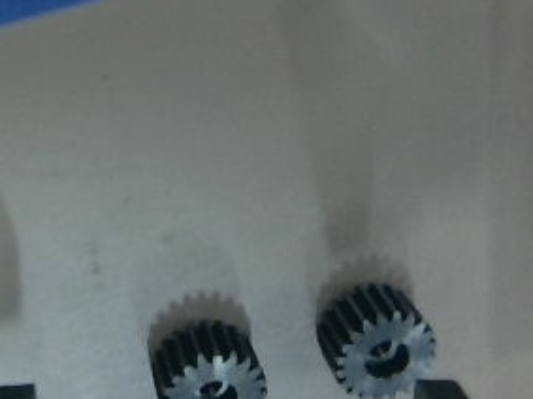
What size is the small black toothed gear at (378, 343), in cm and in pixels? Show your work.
Real span ~ 2.3 cm
Edges: (352, 291), (403, 392)
Span in pixels = sqrt((403 - 352)**2 + (392 - 291)**2) = 113 px
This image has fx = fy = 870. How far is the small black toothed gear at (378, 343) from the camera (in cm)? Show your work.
Distance from the camera = focal length * real span / span in pixels = 870 * 2.3 / 113 = 17.7 cm
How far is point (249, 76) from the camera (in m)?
0.158
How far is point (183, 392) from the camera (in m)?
0.172
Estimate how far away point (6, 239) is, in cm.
16.2
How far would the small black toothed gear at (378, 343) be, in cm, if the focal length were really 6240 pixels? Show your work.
Distance from the camera = focal length * real span / span in pixels = 6240 * 2.3 / 113 = 127.0 cm
